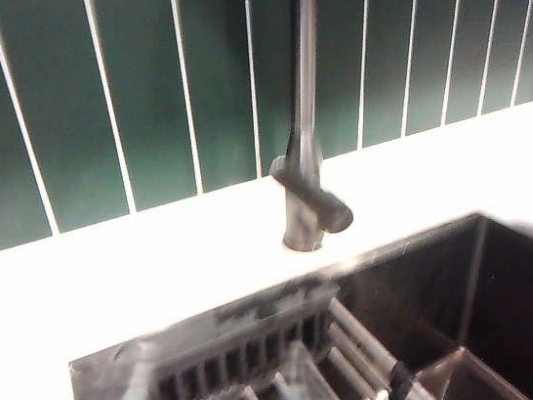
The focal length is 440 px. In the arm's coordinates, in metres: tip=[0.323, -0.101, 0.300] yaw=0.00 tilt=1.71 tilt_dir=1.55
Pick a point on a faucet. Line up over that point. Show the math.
Faucet: pixel (305, 144)
Spot straight below the gripper: below the picture
Error right in the picture ~ 0.044 m
Error up in the picture ~ 0.359 m
Picture right, in the arm's axes = (cos(yaw), sin(yaw)) = (cos(0.00), sin(0.00)) = (1.000, 0.000)
Picture up, in the arm's axes = (-sin(yaw), cos(yaw)) = (0.000, 1.000)
Move = error right * picture right + error up * picture up = 0.044 * (1.000, 0.000) + 0.359 * (0.000, 1.000) = (0.044, 0.359) m
Goal = tip + move = (0.323, -0.101) + (0.044, 0.359) = (0.367, 0.258) m
Distance to move = sqrt(0.044**2 + 0.359**2) = 0.362 m
Lined up before the move (within 0.02 m)? 0.362 >= 0.02, so no
